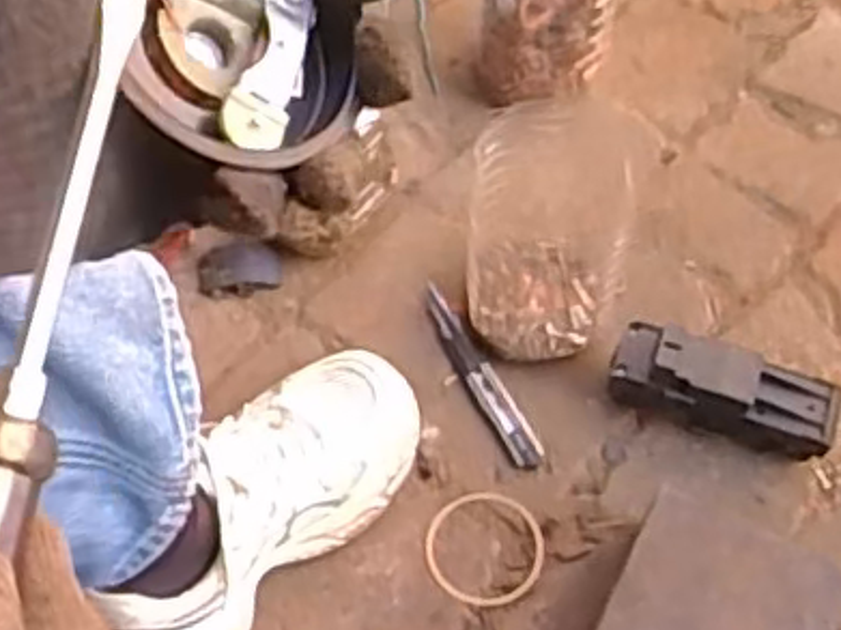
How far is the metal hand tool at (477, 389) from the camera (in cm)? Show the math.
Opposite edges: (425, 292), (537, 470)
Physical size across the view: about 13.8 cm
Size in pixels = sqrt((537 - 425)^2 + (470 - 292)^2) = 210 px
Focal length: about 1200 px
Depth = focal length * physical size / size in pixels = 1200 * 13.8 / 210 = 78.9 cm
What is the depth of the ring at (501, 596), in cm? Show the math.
Opposite edges: (423, 551), (546, 551)
Physical size across the view: about 7.6 cm
Size in pixels = 546 - 423 = 123 px
Depth = focal length * physical size / size in pixels = 1200 * 7.6 / 123 = 74.1 cm
